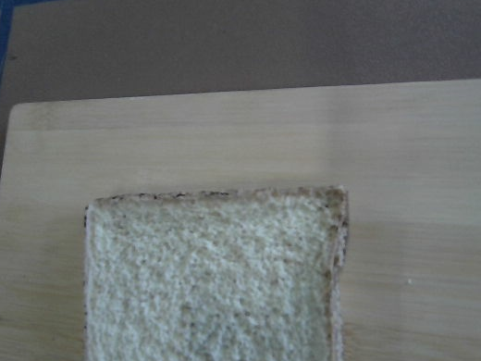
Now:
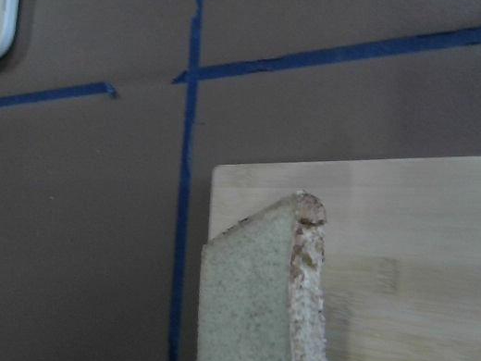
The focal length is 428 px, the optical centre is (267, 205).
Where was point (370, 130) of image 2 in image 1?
[194, 63]
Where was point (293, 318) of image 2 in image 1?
moved
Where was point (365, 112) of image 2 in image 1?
[190, 41]
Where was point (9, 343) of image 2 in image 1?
out of view
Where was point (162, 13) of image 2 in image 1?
out of view
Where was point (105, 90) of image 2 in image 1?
out of view
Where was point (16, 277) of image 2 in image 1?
out of view
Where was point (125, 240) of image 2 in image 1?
out of view
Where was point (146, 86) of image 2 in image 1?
out of view
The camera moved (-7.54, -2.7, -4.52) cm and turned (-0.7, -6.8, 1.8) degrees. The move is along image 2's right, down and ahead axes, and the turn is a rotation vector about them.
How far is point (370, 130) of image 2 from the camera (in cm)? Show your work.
Match in image 1: (194, 63)
Lens distortion: small
With the camera's turn undone = (194, 63) rotated by (0.7, 6.8, -1.8) degrees = (241, 61)
Parallax in x = 241 - 370 = -129 px
Pixels from centre = 241 - 267 = -26 px
Depth = (focal length * move right - pixels from centre * move ahead) / parallax = (428 * (-7.54) - (-26) * (-4.52)) / (-129) = (-3227.12 - 117.52) / (-129) = -3344.64 / (-129) = 25.9 cm
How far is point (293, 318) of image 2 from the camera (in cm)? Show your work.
Match in image 1: it moved, so can't triangulate
Estimated depth: about 16.1 cm
